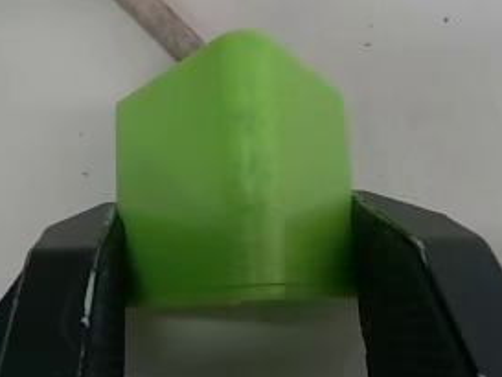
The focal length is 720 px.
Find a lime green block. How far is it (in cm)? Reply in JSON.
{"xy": [230, 175], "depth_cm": 7.7}
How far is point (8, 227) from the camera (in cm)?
10.5
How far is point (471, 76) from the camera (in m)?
0.108
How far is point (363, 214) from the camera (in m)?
0.089
